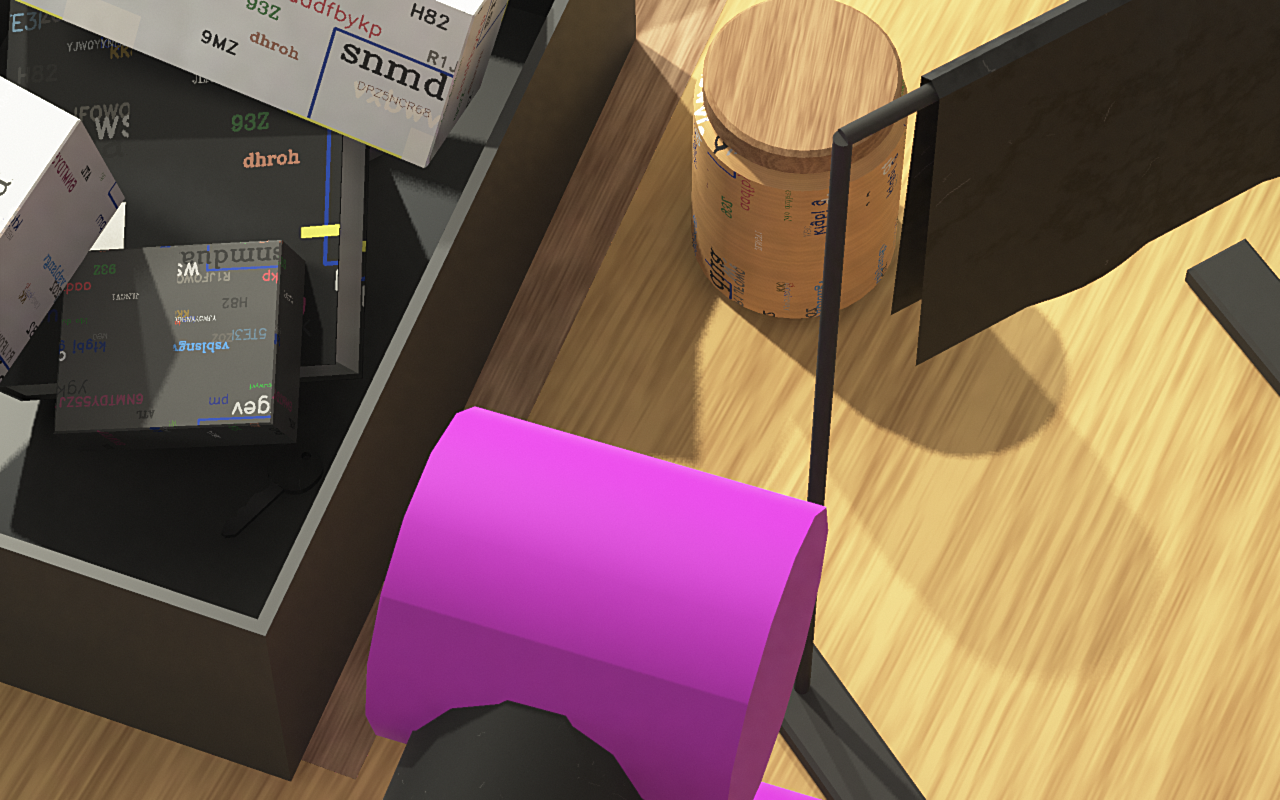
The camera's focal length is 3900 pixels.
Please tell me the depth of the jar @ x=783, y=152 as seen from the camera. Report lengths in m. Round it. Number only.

1.5

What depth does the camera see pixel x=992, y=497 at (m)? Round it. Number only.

1.6

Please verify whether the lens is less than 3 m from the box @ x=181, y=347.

Yes.

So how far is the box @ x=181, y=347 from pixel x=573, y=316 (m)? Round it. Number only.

0.2

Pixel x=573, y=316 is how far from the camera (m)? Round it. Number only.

1.6

